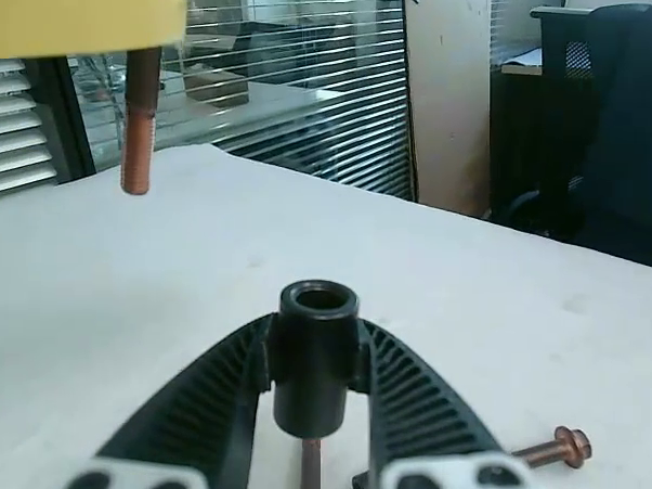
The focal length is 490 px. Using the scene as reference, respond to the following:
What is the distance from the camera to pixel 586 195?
543mm

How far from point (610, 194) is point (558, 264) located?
123mm

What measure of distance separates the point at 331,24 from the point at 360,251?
0.946 meters

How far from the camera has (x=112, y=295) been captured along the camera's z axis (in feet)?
1.414

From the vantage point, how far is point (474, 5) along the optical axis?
1.657 m

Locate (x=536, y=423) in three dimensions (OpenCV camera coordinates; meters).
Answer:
(0.125, 0.106, 0.288)

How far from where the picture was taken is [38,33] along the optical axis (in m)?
0.097

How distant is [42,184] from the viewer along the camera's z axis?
721mm

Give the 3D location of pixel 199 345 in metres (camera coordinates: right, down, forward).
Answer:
(-0.093, 0.074, 0.361)

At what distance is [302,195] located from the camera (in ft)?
2.073

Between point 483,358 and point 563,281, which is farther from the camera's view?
point 563,281

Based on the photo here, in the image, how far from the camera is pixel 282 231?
0.535 meters

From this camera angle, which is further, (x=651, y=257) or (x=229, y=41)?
(x=229, y=41)

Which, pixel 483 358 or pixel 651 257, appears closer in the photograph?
pixel 483 358

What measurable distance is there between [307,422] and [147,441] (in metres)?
0.056

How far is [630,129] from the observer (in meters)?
0.489

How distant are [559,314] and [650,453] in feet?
0.441

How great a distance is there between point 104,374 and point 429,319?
240 millimetres

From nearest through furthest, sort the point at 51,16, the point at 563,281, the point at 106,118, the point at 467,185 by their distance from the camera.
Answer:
1. the point at 51,16
2. the point at 563,281
3. the point at 106,118
4. the point at 467,185

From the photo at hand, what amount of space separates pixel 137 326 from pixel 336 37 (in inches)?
42.55

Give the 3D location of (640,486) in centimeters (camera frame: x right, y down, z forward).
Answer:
(16.2, 12.4, 24.8)

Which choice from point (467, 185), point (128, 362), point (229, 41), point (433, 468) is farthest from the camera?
point (467, 185)

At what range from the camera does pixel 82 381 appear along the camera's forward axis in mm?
334
